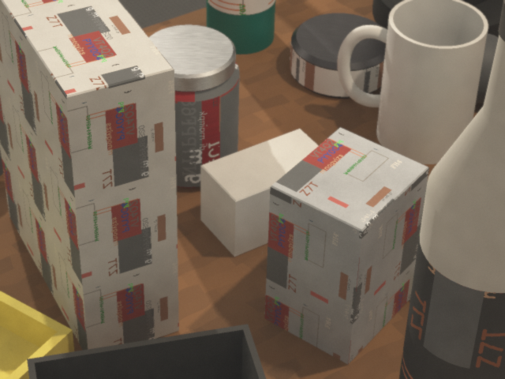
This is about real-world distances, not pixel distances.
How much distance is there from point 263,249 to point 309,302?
101 mm

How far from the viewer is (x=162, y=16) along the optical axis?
98.46 inches

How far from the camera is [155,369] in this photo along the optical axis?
0.75 metres

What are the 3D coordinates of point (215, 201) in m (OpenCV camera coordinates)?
(-0.026, 0.009, 0.890)

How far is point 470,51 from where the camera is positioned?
0.92 metres

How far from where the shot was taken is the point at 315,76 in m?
1.04

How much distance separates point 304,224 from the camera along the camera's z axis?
30.45 inches

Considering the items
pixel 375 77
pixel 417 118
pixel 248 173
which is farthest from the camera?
pixel 375 77

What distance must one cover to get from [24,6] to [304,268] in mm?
235

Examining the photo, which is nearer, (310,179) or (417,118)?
(310,179)

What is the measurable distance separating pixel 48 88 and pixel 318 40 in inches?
15.09

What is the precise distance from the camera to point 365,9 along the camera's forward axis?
1.16m

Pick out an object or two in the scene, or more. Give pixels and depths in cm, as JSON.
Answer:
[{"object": "mug", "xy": [423, 75], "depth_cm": 93.2}, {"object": "can", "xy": [323, 55], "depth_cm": 103.2}]

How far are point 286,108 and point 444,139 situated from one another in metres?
0.14

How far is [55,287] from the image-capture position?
845 millimetres

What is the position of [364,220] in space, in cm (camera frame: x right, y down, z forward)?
(6.6, 1.8, 75.2)

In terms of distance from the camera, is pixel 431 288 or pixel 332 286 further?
pixel 332 286

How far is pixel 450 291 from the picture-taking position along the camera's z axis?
0.67 metres
